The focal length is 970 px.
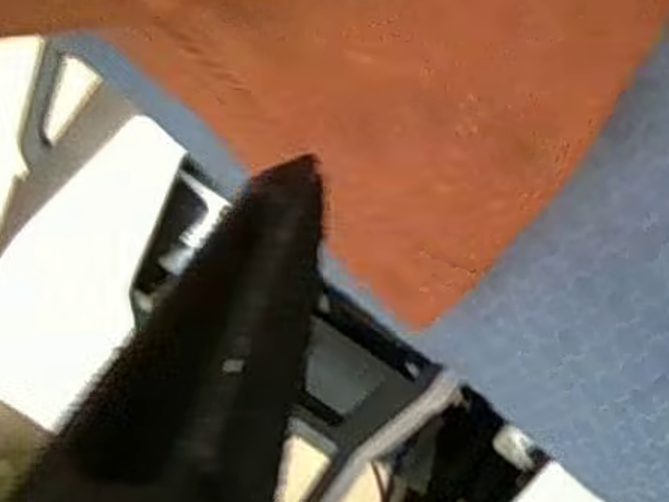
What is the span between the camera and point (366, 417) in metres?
0.698

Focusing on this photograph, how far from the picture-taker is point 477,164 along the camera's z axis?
165 millimetres

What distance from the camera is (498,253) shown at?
176mm

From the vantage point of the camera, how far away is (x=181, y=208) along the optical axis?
2.493ft

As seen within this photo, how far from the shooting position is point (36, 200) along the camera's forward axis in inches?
32.07

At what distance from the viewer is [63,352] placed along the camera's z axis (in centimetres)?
88.4

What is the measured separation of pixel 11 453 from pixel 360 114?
1.478 m

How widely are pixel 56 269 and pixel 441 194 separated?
0.704 metres

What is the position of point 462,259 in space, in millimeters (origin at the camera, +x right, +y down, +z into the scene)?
(24, 1, 178)

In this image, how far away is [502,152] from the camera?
16.1 centimetres

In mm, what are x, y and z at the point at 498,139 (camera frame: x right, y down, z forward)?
(28, -19, 160)

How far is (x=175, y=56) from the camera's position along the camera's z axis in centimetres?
19.0

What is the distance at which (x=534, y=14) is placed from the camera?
0.463 feet

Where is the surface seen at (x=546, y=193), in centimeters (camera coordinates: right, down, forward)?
(3.6, -1.0, 16.2)
